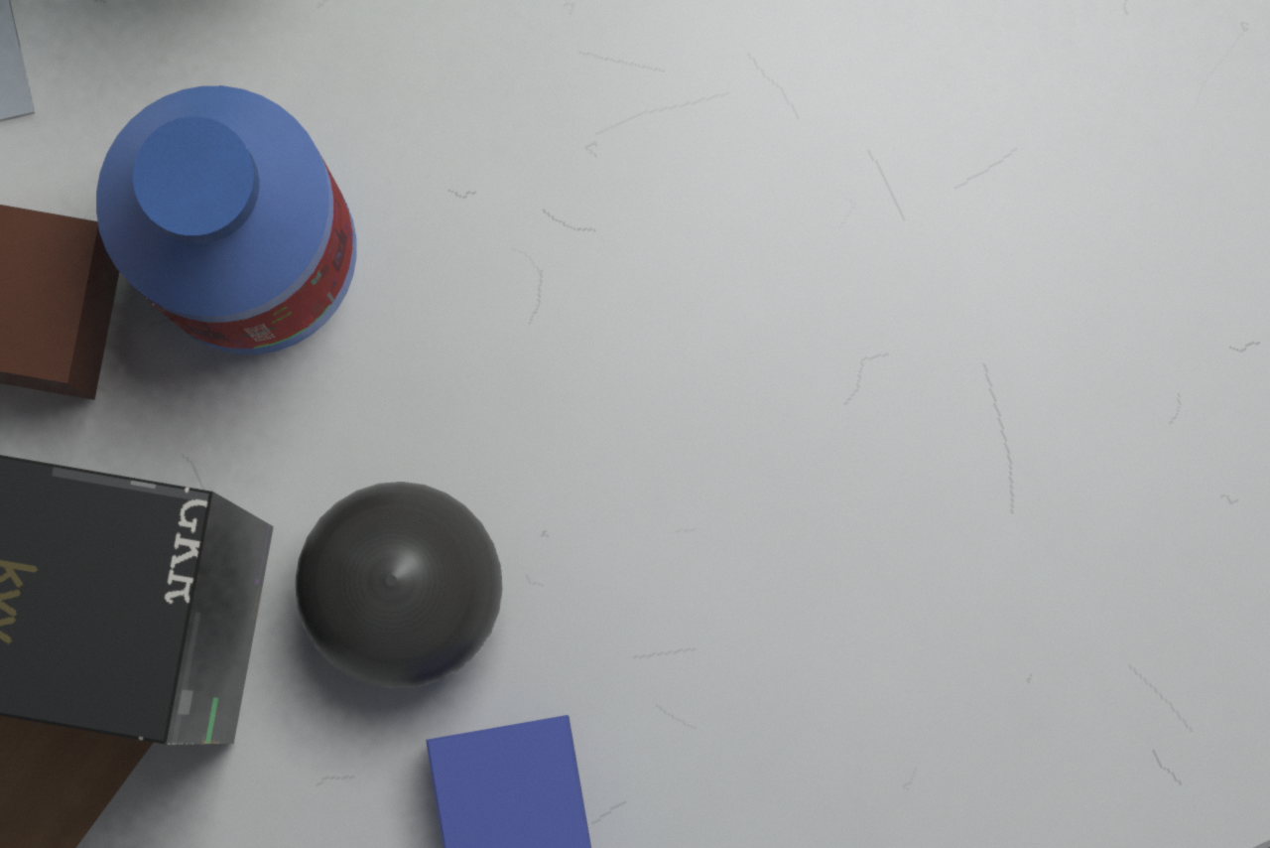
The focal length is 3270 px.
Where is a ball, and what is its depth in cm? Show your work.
Location: (398, 585)
Edge pixels: (384, 686), (413, 482)
Apparent size = √((413 − 384)² + (686 − 482)²) = 206 px
True size ≈ 5.5 cm
Distance = focal length × true size ÷ apparent size = 3270 × 5.5 ÷ 206 = 87.3 cm
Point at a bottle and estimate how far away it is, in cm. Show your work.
Location: (227, 219)
Edge pixels: (127, 280), (325, 164)
Apparent size = √((325 − 127)² + (280 − 164)²) = 229 px
True size ≈ 5.9 cm
Distance = focal length × true size ÷ apparent size = 3270 × 5.9 ÷ 229 = 84.2 cm
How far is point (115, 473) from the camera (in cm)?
92.8
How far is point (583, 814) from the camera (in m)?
0.891
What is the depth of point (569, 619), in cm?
92.4
